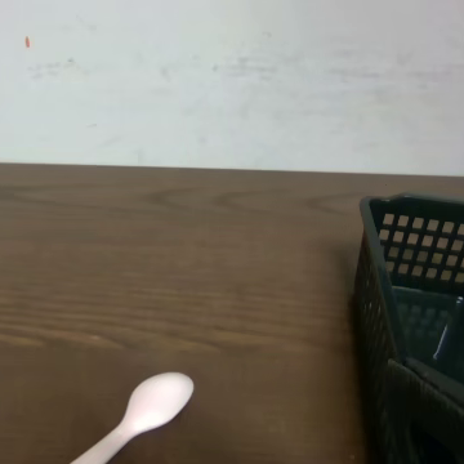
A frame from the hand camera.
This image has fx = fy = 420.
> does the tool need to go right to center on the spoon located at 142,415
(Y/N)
N
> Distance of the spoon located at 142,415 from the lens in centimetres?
26.4 cm
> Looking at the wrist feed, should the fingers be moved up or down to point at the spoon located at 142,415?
down
